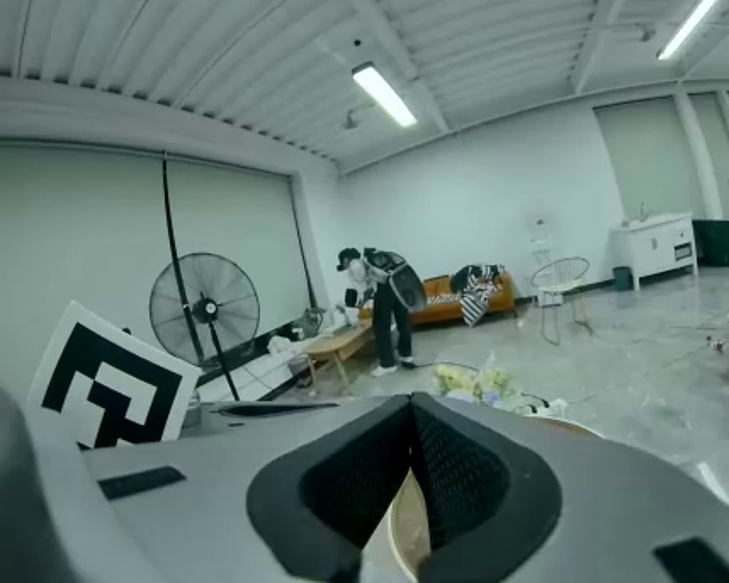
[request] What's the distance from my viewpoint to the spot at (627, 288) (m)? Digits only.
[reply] 2.14
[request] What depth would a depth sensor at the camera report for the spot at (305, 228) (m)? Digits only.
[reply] 3.39
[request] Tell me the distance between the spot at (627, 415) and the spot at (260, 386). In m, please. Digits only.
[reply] 2.76
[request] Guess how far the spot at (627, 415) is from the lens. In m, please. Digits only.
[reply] 0.81
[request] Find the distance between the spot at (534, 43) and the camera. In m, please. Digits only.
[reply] 1.48
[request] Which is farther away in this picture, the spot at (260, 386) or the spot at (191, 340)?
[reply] spot at (260, 386)
